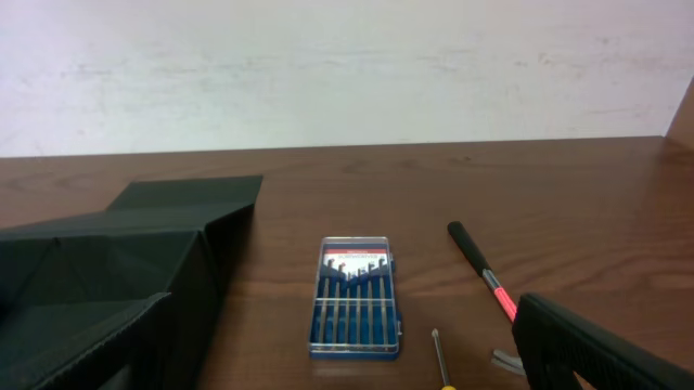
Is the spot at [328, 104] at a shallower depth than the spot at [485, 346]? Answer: No
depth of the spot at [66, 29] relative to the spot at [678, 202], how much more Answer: From the viewpoint, the spot at [66, 29] is farther than the spot at [678, 202] by approximately 3.2 in.
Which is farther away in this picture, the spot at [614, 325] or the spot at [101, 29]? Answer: Between the spot at [614, 325] and the spot at [101, 29], the more distant from the lens is the spot at [101, 29].
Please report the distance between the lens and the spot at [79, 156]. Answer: Along the camera's viewing axis, the spot at [79, 156] is 24.1 in out.
